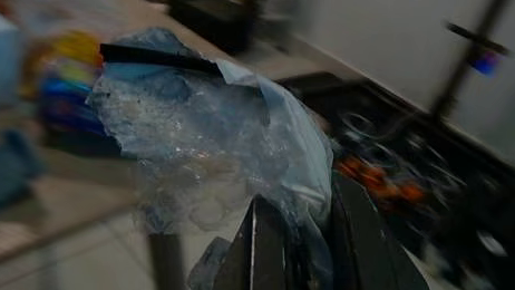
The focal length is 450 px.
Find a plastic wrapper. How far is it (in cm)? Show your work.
Location: (215, 142)
Edge pixels: (196, 230), (259, 76)
Apparent size = sqrt((259 - 196)^2 + (230 - 76)^2) = 166 px
Actual size ≈ 4.3 cm
Distance from the camera = focal length * actual size / apparent size = 450 * 4.3 / 166 = 11.7 cm
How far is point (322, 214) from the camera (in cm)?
9.0
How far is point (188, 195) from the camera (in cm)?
11.8
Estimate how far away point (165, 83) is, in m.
0.13
